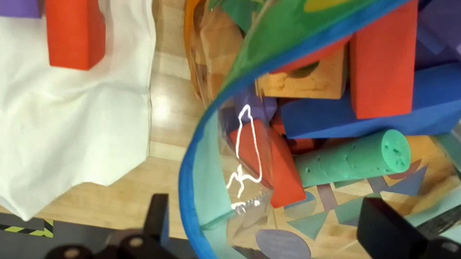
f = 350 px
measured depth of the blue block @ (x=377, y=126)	0.30 metres
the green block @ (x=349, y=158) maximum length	0.11 metres
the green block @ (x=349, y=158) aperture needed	0.04 metres
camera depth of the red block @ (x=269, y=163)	0.35 metres
